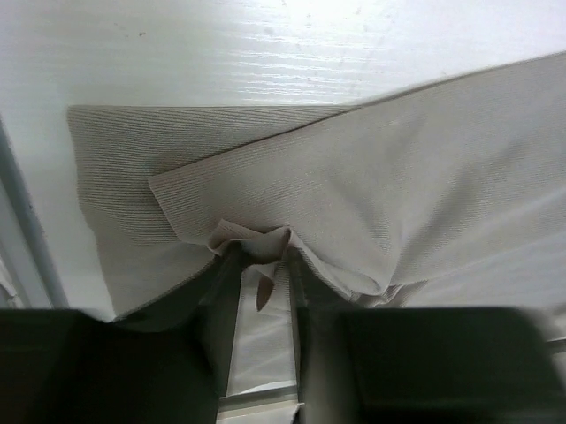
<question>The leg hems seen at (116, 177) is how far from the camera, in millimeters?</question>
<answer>137 millimeters.</answer>
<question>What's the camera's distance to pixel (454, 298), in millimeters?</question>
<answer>254 millimeters.</answer>
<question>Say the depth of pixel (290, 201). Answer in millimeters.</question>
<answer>155 millimeters.</answer>
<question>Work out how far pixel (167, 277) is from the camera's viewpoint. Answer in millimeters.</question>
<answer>178 millimeters.</answer>
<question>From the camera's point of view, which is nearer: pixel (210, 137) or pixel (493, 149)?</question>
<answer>Pixel (210, 137).</answer>
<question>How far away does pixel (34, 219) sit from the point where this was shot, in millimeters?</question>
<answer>141 millimeters.</answer>
